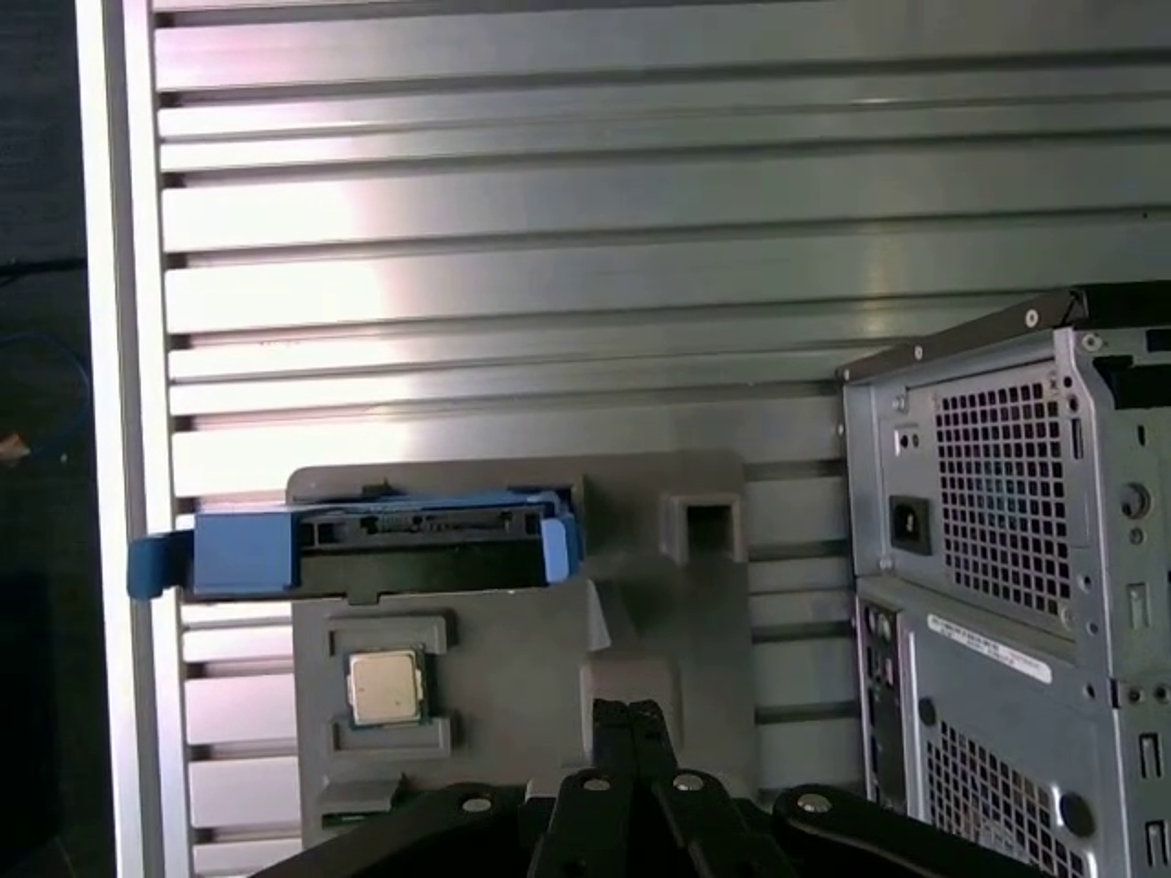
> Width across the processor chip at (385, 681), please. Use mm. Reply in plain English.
Measured across, the processor chip at (385, 681) comes to 33 millimetres.
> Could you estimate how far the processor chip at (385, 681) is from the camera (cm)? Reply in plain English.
The camera is separated from the processor chip at (385, 681) by 32.7 centimetres.
